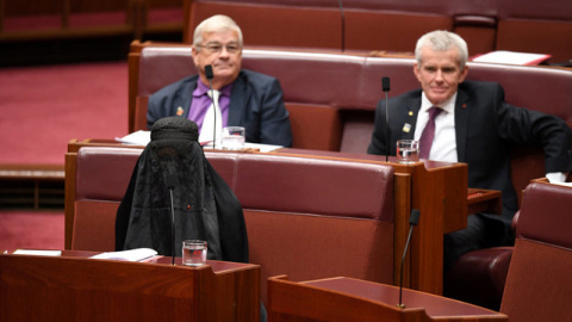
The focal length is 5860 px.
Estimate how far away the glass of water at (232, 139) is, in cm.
1931.7
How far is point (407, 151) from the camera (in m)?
19.142
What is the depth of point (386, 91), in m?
19.202
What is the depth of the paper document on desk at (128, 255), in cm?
1866.9
